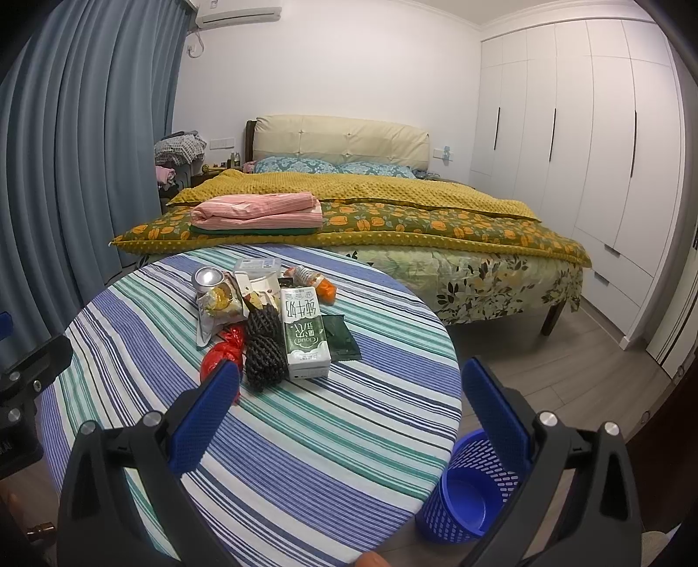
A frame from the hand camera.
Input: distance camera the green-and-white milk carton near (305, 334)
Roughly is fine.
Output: 31 cm.
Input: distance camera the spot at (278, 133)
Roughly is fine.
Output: 206 cm.
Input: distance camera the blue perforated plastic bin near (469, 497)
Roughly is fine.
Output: 49 cm.
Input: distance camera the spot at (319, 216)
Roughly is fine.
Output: 64 cm.
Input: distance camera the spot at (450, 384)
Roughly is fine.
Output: 31 cm.
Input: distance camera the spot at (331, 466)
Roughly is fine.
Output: 21 cm.
